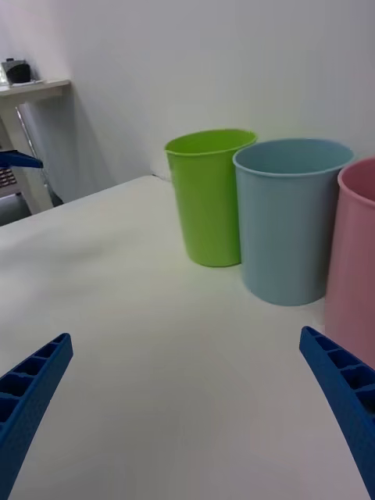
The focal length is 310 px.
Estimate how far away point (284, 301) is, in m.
0.481
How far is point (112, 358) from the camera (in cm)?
44.4
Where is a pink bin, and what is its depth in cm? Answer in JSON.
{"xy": [355, 258], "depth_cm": 32.7}
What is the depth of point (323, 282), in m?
0.468
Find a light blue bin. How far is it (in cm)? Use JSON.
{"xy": [290, 219], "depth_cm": 39.8}
